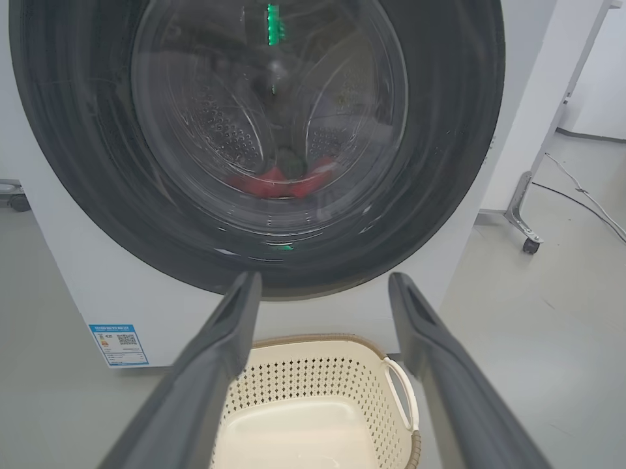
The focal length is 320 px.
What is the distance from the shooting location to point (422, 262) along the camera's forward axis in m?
0.479

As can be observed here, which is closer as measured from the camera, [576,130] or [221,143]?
[221,143]

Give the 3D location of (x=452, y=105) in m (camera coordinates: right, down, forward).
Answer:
(0.146, -0.135, 0.322)

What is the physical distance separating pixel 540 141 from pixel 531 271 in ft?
1.381

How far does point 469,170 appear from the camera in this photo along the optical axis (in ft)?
1.166

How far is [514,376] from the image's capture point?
0.617m

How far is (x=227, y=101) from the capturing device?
38.0 cm

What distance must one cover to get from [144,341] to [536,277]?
3.293 feet

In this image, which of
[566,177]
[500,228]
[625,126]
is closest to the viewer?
[500,228]

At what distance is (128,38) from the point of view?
0.299 meters

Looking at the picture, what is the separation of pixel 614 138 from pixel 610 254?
2349 millimetres

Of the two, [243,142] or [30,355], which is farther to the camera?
[30,355]

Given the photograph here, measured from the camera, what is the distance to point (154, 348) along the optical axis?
1.722ft

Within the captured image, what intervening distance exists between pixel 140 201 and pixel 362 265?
0.905 ft

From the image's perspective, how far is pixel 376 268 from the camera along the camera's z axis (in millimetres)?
416

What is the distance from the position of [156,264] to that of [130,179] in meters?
0.108

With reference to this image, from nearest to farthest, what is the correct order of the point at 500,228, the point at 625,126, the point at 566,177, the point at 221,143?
the point at 221,143, the point at 500,228, the point at 566,177, the point at 625,126

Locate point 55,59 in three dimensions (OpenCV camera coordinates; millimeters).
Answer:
(-227, -155, 278)

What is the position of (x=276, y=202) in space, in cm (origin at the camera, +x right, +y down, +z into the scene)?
(-5.1, -4.5, 45.0)

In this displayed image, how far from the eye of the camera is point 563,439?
512 millimetres

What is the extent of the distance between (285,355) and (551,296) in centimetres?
78.2

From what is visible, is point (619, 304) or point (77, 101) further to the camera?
point (619, 304)

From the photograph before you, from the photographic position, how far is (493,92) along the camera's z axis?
0.306 metres
